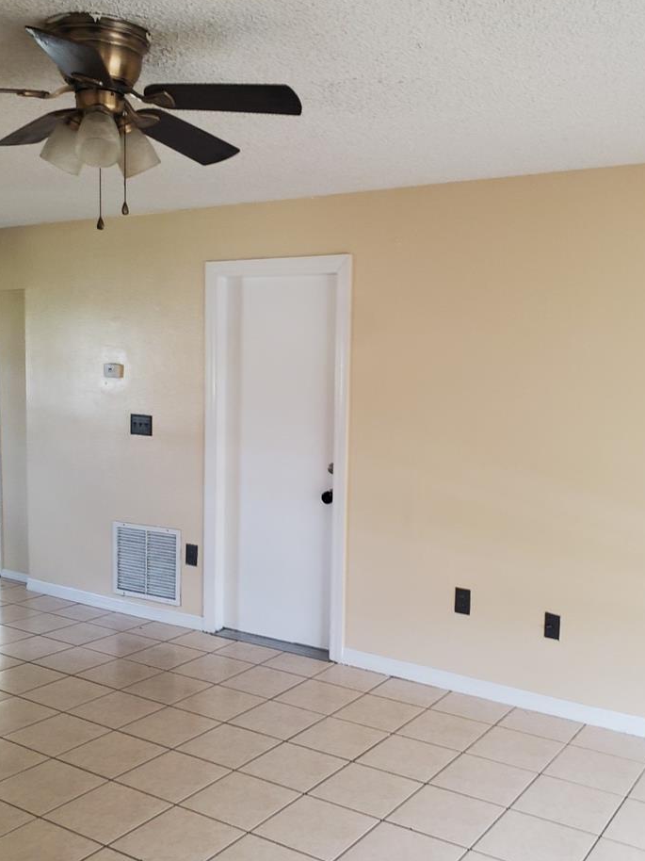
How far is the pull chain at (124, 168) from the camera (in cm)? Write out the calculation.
Opposite edges: (125, 131), (125, 216)
Physical span ≈ 22.1 cm
Span in pixels = 216 − 131 = 85 px
Focal length ≈ 850 px
Distance = focal length × physical span / span in pixels = 850 × 22.1 / 85 = 221.0 cm
